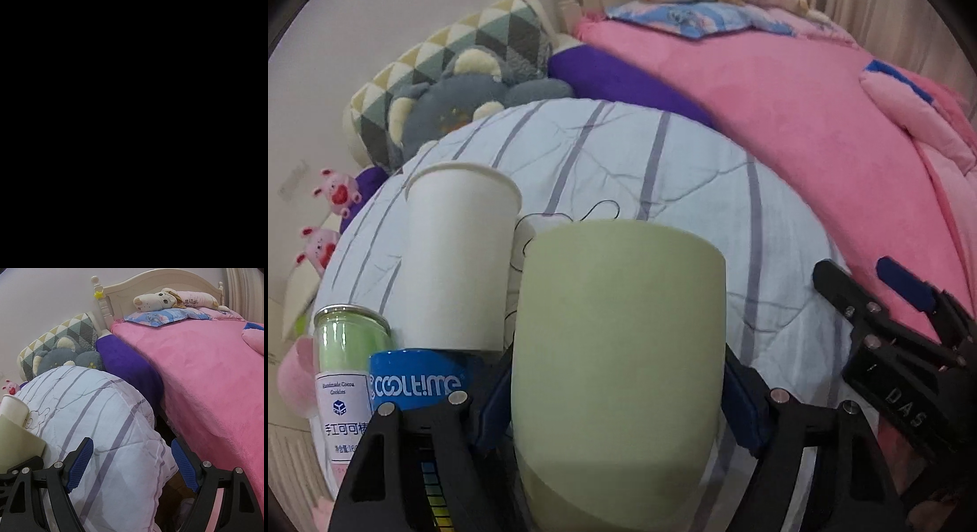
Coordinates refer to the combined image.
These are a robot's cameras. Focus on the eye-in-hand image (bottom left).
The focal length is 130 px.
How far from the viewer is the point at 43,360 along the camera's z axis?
2.131ft

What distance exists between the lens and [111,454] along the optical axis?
0.371 ft

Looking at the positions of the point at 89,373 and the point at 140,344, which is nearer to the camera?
the point at 89,373

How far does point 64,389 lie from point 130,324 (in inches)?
32.64

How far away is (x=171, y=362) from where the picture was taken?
0.446 m

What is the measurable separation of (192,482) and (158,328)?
792 millimetres

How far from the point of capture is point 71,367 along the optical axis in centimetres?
26.7

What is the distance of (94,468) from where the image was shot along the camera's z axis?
105mm

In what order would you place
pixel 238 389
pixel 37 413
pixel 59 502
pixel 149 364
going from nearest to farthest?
pixel 59 502 < pixel 37 413 < pixel 238 389 < pixel 149 364

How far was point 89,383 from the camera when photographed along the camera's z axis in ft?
0.647

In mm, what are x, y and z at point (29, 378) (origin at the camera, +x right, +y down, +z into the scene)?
(-800, -185, 734)

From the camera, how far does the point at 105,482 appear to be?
0.095m

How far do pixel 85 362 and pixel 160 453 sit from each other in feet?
2.157

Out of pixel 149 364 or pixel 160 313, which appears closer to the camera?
pixel 149 364

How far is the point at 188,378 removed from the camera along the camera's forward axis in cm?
37.8

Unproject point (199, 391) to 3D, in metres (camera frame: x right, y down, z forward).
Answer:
(0.201, -0.027, 0.340)

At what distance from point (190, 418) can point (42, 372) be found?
87.1cm
